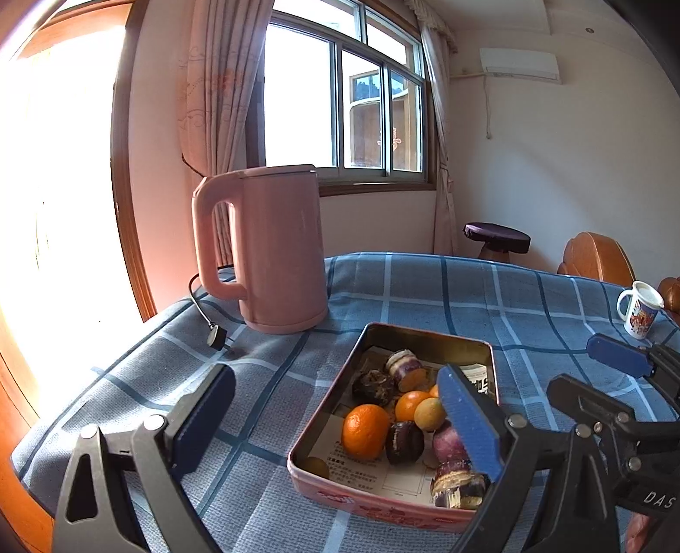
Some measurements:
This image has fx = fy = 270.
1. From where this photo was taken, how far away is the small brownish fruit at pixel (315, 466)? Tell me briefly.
About 15.8 centimeters.
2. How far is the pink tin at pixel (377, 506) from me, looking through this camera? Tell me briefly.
Approximately 11.9 centimeters.
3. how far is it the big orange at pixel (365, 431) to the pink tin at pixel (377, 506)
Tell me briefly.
roughly 6.0 centimeters
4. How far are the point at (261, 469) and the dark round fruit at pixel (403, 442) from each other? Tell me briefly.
About 11.9 centimeters, straight-line.
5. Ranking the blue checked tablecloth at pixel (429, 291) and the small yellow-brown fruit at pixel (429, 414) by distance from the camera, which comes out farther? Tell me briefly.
The blue checked tablecloth.
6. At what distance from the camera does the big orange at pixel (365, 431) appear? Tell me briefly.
About 17.0 centimeters from the camera.
